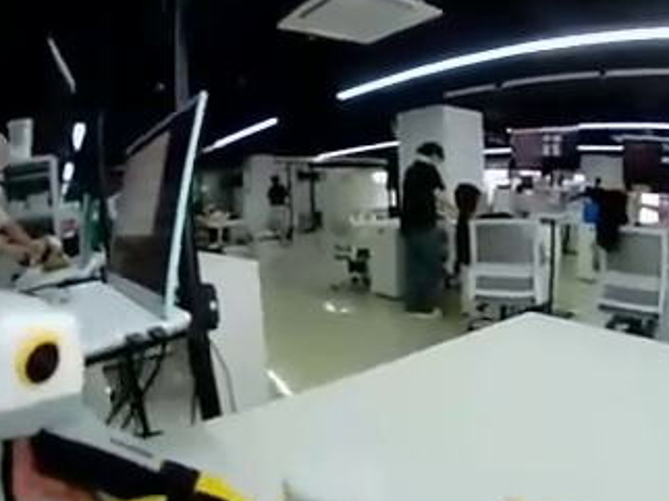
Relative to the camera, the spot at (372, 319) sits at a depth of 3.63 meters.
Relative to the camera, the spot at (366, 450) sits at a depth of 0.43 meters.
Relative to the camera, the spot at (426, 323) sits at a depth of 3.40 meters.
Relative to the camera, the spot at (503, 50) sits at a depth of 3.72 meters.
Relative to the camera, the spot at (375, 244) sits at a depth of 4.43 meters.
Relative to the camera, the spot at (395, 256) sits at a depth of 4.17 meters.
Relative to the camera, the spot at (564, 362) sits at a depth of 0.63 meters.
